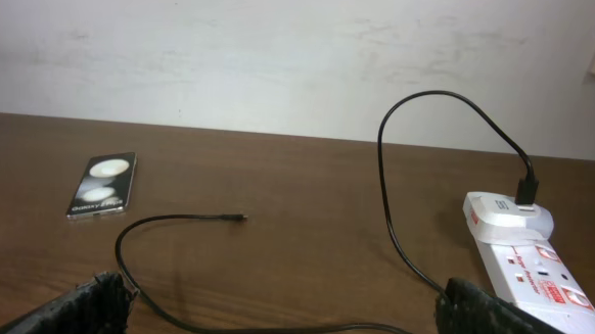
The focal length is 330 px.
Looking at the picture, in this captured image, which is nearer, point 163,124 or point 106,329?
point 106,329

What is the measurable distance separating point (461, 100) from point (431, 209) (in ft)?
0.767

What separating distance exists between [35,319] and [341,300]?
0.900 ft

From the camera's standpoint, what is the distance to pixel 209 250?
358mm

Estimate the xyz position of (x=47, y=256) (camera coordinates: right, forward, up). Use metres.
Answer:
(-0.268, 0.343, -0.096)

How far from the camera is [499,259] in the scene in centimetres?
31.9

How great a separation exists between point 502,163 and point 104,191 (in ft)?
2.015

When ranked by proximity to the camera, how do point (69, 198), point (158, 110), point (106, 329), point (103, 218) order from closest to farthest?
point (106, 329)
point (103, 218)
point (69, 198)
point (158, 110)

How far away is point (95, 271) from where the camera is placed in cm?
32.7

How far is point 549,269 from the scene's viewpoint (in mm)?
308

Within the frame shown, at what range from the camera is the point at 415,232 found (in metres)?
0.394

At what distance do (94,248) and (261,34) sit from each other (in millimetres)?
415

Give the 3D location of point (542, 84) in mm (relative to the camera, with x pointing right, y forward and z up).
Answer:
(385, 531, 130)

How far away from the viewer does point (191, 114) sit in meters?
0.662

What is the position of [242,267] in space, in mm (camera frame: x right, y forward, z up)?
(-56, 338, -103)

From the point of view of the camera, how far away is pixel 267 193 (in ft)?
1.513

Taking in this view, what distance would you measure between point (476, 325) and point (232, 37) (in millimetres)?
586

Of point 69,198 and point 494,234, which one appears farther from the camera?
point 69,198

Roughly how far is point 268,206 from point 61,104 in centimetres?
58.1

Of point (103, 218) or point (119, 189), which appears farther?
point (119, 189)

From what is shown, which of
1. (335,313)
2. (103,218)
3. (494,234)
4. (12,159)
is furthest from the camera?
(12,159)

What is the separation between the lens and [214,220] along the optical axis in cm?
40.7

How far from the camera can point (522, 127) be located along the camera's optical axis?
56.5cm
